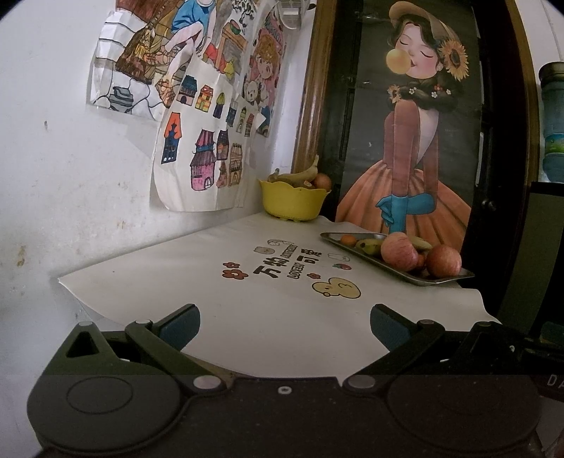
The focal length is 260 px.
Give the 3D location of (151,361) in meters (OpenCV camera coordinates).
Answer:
(-0.041, 0.037, 0.068)

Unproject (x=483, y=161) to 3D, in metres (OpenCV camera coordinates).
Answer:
(0.895, -0.364, 0.890)

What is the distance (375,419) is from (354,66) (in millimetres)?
1235

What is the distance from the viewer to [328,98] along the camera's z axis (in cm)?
99.8

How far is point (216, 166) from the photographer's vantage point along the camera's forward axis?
49.3cm

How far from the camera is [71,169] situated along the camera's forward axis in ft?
0.644

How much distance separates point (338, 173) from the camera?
41.76 inches

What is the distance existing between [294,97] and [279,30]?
0.863ft

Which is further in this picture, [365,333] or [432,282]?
[432,282]

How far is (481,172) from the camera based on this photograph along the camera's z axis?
0.905 meters

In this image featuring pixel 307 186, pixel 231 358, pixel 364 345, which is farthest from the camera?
pixel 307 186

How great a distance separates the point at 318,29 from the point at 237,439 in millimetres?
1092

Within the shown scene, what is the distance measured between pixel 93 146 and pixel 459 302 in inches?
19.99

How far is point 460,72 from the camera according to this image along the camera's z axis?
0.819 m

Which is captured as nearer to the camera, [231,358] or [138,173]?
[231,358]

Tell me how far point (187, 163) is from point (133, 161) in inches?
5.02

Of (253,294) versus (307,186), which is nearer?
(253,294)

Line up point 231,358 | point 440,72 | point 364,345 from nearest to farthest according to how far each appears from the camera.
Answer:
point 231,358, point 364,345, point 440,72

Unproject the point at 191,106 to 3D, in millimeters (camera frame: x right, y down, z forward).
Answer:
(-149, -220, 371)

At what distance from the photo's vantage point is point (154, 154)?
32.3cm

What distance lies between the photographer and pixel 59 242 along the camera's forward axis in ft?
0.651

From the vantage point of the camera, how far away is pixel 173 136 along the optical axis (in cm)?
35.4

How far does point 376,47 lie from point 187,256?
3.886 ft
